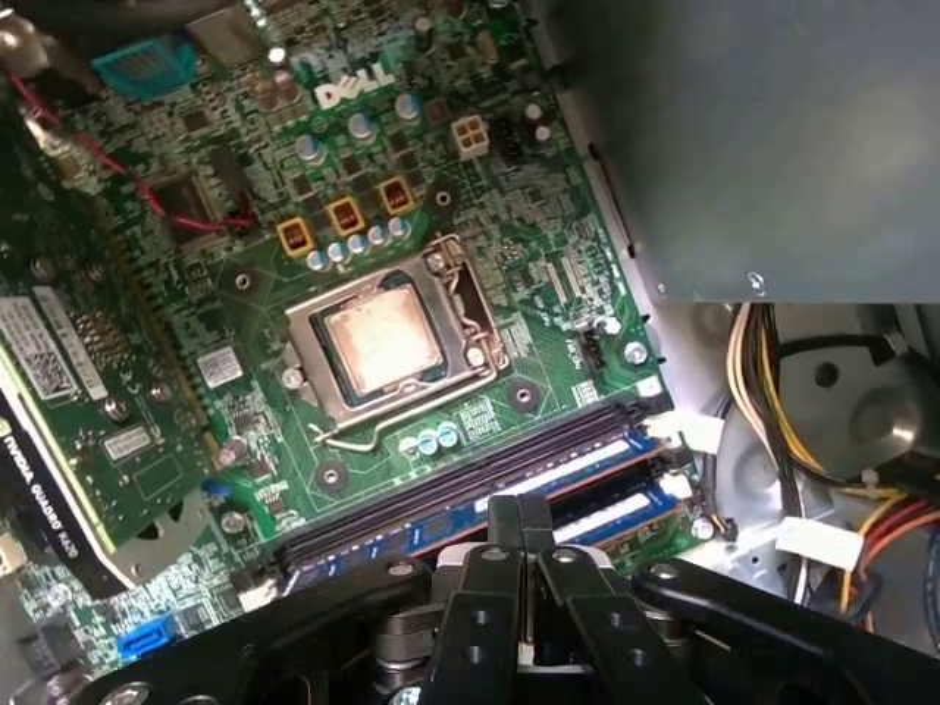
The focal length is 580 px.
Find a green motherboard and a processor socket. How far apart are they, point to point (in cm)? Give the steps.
Green motherboard: pixel (387, 165), depth ≈ 19.9 cm
Processor socket: pixel (403, 338), depth ≈ 20.0 cm
Offset across the image ≈ 6.0 cm
Depth offset = 20.0 − 19.9 = 0.1 cm
Distance = √(offset across the image² + depth offset²) = √(6.0² + 0.1²) = 6.0 cm
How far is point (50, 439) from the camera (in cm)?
13.1
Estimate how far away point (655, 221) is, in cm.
18.6
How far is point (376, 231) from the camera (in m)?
0.19
